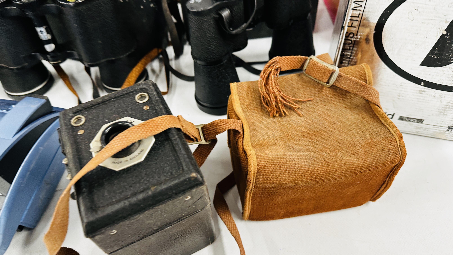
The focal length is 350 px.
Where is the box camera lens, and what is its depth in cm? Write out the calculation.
Position in the image: (115, 133)
Edge pixels: (108, 125), (131, 154)
Apparent size = √((131 − 108)² + (154 − 125)²) = 37 px
Physical size ≈ 2.4 cm
Distance = focal length × physical size / apparent size = 350 × 2.4 / 37 = 22.7 cm
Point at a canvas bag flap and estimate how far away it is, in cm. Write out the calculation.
Position in the image: (312, 148)
Edge pixels: (232, 159), (401, 134)
Apparent size = √((401 − 232)² + (159 − 134)²) = 171 px
Physical size ≈ 13.1 cm
Distance = focal length × physical size / apparent size = 350 × 13.1 / 171 = 26.8 cm
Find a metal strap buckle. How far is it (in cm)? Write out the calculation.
Position in the image: (326, 65)
Edge pixels: (305, 62), (336, 78)
Apparent size = √((336 − 305)² + (78 − 62)²) = 35 px
Physical size ≈ 2.8 cm
Distance = focal length × physical size / apparent size = 350 × 2.8 / 35 = 28.0 cm
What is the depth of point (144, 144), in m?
0.226
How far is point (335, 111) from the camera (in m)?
0.281
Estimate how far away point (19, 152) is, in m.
0.286
